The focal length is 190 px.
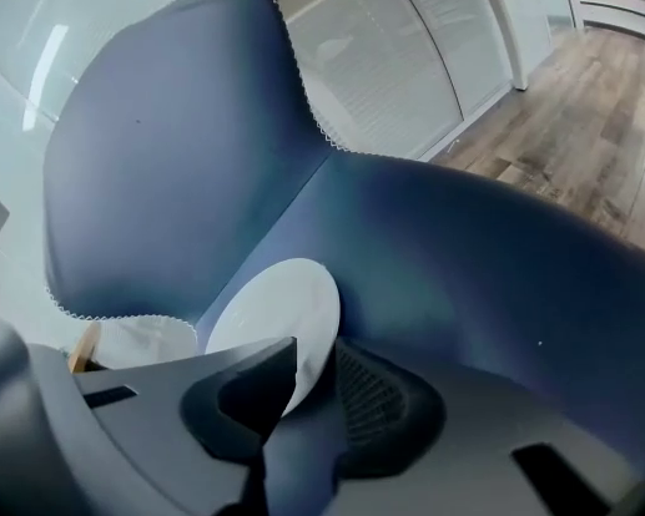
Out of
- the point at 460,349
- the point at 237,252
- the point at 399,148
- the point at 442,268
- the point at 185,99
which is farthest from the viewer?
the point at 399,148

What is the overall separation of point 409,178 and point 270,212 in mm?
176

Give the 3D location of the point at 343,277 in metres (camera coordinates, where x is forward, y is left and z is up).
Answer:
(0.149, -0.017, -0.015)

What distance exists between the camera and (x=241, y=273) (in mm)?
259

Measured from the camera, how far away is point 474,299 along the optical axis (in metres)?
0.085

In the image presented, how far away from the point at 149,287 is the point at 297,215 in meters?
0.240

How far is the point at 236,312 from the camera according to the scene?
0.165 m

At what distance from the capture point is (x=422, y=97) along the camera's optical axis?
0.538 metres

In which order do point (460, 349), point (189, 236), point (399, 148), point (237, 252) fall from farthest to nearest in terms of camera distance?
point (399, 148) → point (237, 252) → point (189, 236) → point (460, 349)

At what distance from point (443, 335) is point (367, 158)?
180 millimetres

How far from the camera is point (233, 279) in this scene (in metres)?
0.266

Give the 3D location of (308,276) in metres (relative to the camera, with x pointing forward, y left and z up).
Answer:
(0.136, 0.010, -0.013)

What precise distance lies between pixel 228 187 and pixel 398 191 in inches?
7.50

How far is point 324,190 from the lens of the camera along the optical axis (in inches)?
8.50

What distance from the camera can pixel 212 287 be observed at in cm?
26.3

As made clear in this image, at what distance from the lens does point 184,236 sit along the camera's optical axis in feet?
0.692

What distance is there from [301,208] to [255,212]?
62 millimetres

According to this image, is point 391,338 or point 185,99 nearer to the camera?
point 391,338

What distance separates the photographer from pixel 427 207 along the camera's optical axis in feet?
0.407

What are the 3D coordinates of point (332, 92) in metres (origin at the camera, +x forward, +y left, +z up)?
(0.495, -0.038, 0.543)

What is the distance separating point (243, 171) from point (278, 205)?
6.3 centimetres

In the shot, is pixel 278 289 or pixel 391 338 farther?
pixel 278 289

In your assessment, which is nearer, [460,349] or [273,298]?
[460,349]
